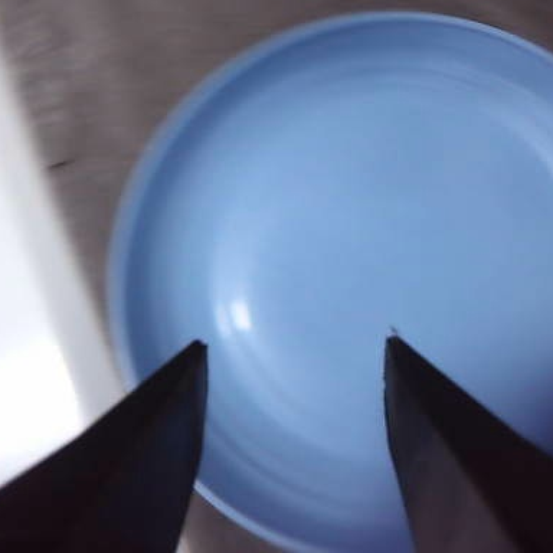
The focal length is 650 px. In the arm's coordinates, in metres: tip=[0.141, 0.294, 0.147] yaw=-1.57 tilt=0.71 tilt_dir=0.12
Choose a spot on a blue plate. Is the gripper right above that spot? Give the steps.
Blue plate: at (415, 174)
Where the gripper would land: (325, 393)
Error right in the picture ≈ 0.036 m
Error up in the picture ≈ 0.082 m
Picture right, in the arm's axes = (cos(yaw), sin(yaw)) = (cos(-1.57), sin(-1.57)) = (0.001, -1.000)
Picture up, in the arm's axes = (-sin(yaw), cos(yaw)) = (1.000, 0.001)
Move = error right · picture right + error up · picture up = 0.036 · (0.001, -1.000) + 0.082 · (1.000, 0.001) = (0.082, -0.036) m
New position = tip + move = (0.141, 0.294) + (0.082, -0.036) = (0.223, 0.258) m
Distance to move = √(0.082² + (-0.036)²) = 0.090 m
Lined up (within 0.02 m)? 0.090 ≥ 0.02, so no
